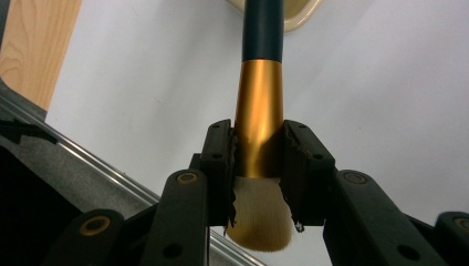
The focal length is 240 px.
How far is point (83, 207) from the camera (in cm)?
122.8
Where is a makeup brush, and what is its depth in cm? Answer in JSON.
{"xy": [261, 229], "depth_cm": 9.3}
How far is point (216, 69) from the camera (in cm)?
25.9
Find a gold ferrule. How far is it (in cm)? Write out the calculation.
Pixel: (259, 108)
Endpoints: (258, 60), (258, 177)
Apparent size = 177 - 60 = 117 px
Physical size ~ 4.8 cm
Distance = focal length * physical size / apparent size = 240 * 4.8 / 117 = 9.8 cm
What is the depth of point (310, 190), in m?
0.077
